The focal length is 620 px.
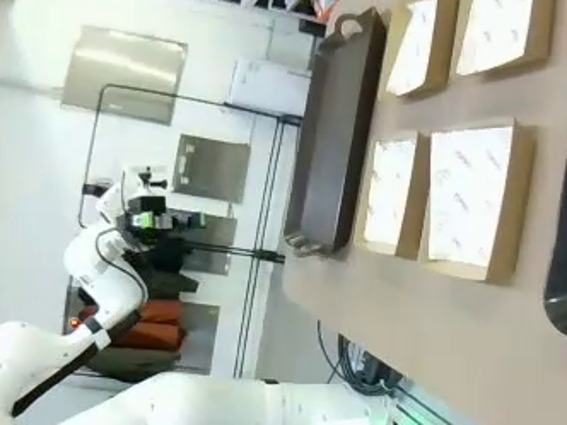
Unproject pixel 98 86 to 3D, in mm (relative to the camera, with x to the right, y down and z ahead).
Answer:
(-1253, -868, 4023)

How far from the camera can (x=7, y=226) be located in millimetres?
3868

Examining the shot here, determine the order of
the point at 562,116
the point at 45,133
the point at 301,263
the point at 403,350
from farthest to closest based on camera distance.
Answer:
the point at 45,133
the point at 301,263
the point at 403,350
the point at 562,116

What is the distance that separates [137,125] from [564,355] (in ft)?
12.851

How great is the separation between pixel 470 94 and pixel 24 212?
3.790 meters

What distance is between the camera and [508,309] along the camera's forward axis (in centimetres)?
51.1

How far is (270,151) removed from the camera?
4.319 meters

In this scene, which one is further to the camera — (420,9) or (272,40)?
(272,40)

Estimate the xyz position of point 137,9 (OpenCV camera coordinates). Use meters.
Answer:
(-1.022, -1.419, 4.088)

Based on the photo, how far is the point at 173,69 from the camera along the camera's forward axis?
4145 millimetres

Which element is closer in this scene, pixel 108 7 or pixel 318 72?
pixel 318 72

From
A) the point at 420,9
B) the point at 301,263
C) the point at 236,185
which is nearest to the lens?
the point at 420,9

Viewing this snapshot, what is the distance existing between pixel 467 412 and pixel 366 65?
1.789ft

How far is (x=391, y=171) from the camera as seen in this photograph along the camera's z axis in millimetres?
763

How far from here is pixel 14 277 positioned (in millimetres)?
3885

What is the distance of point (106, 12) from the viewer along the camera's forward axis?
13.243 feet

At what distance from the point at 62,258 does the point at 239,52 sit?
1848 mm

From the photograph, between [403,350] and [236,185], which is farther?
[236,185]

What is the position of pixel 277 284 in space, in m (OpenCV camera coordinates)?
(-0.044, 0.493, 4.263)

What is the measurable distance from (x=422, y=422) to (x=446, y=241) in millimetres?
394

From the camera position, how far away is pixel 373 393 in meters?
1.004

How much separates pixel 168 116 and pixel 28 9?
127.5cm

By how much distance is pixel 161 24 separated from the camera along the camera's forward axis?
4.129m
